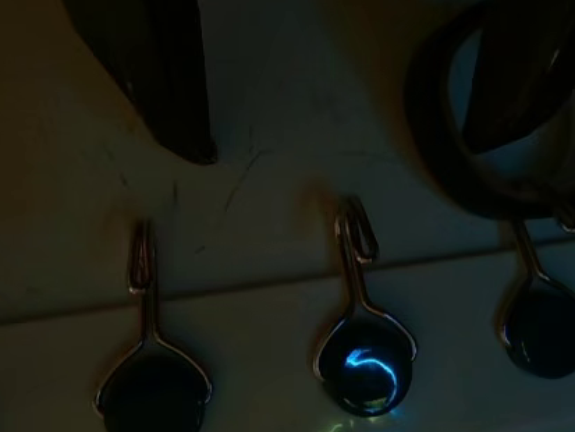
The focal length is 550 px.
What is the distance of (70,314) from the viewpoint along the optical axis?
10.1 cm

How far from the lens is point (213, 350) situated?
99mm

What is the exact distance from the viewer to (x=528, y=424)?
0.362ft

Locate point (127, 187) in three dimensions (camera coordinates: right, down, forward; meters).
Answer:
(-0.030, -0.005, 0.105)

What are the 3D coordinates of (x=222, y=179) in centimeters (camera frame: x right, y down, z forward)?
(-1.3, -0.7, 10.9)

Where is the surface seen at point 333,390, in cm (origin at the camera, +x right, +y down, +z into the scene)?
(0.8, 3.2, 10.0)

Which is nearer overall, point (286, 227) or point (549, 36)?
point (549, 36)

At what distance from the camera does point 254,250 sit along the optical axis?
0.110m

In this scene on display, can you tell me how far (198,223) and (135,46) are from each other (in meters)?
0.042

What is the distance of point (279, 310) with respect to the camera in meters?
0.103

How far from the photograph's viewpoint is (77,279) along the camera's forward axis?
4.00 inches

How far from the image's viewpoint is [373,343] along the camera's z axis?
0.101 metres

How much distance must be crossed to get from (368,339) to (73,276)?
5.5 cm

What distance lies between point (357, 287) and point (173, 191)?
40 mm

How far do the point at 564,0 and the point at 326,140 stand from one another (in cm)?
5.3

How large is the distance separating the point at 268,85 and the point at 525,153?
5.8cm

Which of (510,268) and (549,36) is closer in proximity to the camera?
(549,36)

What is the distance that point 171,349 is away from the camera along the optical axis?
3.97 inches

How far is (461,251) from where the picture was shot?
0.363 feet

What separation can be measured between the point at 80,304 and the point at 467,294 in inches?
2.92
